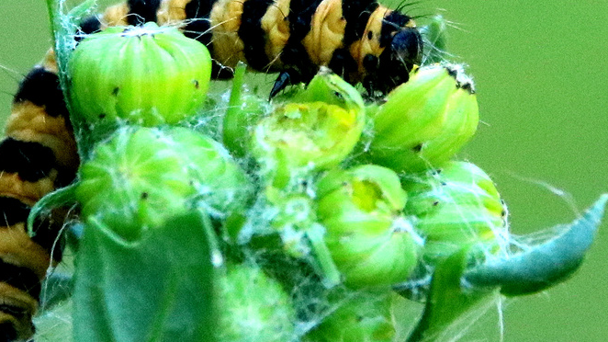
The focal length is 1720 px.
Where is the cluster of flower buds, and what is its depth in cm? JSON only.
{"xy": [288, 209], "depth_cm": 6.2}
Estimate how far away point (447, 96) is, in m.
0.07
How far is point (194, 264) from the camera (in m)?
0.06
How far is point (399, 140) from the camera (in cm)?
6.6
